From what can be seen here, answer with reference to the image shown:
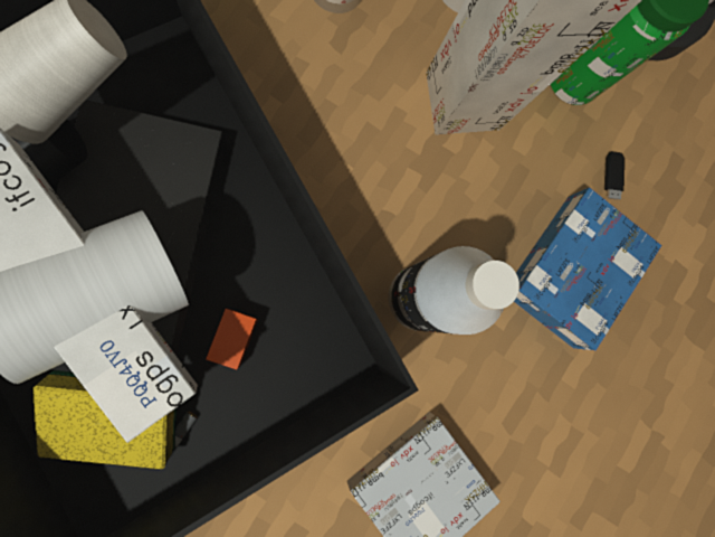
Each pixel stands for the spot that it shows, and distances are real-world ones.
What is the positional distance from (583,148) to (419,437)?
34.6 cm

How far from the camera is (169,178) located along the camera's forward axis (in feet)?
1.35

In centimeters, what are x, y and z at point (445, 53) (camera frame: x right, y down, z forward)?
(8.0, -19.7, 43.5)

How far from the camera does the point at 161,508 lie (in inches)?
15.49

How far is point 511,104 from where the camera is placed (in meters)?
0.43

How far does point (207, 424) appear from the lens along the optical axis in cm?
42.4

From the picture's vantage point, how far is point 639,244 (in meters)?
0.46

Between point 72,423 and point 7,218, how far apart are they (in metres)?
0.17

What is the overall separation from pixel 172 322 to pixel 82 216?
117 millimetres

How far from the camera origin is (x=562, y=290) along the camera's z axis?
447mm

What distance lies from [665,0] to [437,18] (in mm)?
211

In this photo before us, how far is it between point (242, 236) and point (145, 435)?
0.19 metres

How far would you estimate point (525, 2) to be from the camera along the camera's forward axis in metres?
0.30

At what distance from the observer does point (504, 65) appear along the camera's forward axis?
1.171 feet

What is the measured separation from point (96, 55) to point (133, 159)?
0.384 ft

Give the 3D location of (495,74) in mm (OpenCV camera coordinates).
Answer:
(107, -151, 370)

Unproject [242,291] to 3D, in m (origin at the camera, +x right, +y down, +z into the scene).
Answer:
(-0.106, 0.021, 0.441)

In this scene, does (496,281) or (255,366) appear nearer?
(496,281)

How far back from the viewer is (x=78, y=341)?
298mm

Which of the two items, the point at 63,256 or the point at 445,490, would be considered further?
the point at 445,490

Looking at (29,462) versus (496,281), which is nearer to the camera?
(496,281)
